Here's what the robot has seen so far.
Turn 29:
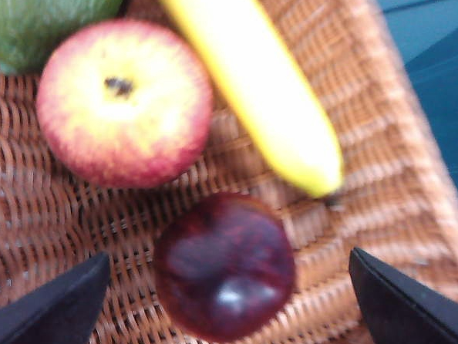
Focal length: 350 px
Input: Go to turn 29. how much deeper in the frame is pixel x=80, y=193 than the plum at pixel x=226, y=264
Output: 5.5 centimeters
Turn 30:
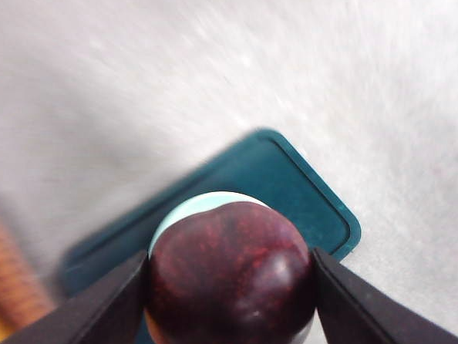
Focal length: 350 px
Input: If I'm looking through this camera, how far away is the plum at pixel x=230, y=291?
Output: 9.8 centimeters
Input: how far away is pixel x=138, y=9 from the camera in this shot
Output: 44.2 centimeters
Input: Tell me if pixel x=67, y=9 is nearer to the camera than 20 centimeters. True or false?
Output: False
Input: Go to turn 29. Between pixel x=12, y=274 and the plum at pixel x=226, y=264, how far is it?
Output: 8.4 centimeters
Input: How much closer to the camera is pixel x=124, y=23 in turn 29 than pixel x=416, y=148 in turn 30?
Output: 28.6 centimeters
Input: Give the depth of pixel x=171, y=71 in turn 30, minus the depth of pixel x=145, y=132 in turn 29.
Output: 28.7 centimeters
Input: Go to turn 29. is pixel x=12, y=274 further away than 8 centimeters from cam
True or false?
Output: True
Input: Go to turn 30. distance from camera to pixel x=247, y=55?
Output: 44.1 centimeters
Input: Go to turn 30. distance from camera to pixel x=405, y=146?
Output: 42.4 centimeters
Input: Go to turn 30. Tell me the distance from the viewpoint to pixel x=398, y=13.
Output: 51.3 centimeters
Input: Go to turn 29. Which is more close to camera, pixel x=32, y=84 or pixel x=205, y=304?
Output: Pixel x=205, y=304
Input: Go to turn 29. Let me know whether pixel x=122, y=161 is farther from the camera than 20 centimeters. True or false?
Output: False
